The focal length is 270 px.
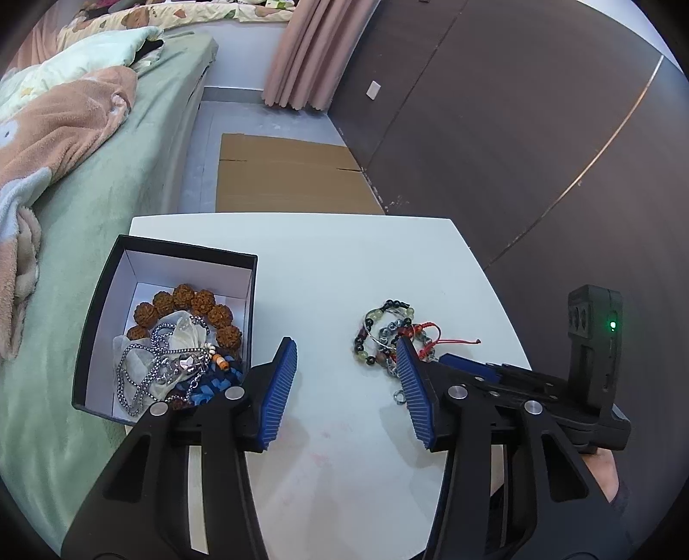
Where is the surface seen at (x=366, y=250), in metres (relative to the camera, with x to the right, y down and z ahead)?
(0.024, -0.030, 0.299)

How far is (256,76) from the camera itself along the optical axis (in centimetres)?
119.9

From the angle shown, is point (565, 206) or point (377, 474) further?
point (565, 206)

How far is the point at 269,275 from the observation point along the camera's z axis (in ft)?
0.765

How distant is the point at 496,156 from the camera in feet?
2.105

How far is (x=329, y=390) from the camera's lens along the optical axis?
0.197 meters

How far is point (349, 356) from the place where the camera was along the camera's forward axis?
0.722 feet

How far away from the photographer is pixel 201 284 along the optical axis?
181 mm

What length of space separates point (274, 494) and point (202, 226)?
24.1cm

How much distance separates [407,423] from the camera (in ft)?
0.663

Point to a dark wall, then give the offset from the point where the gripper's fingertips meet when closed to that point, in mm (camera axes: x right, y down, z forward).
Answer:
(516, 129), offset (498, -460, 430)

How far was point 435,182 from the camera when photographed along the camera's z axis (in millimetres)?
872

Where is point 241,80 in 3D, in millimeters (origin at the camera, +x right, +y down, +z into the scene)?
(-625, -1185, 1188)

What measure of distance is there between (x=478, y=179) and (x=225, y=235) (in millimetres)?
763

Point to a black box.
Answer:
(107, 297)

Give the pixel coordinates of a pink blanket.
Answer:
[64,129]

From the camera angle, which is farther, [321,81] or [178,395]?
[321,81]

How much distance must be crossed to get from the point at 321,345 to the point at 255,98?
5.542ft

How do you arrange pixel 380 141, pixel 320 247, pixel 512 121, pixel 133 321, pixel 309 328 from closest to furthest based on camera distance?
pixel 133 321 < pixel 309 328 < pixel 320 247 < pixel 512 121 < pixel 380 141

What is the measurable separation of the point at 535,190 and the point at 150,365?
2.687 ft
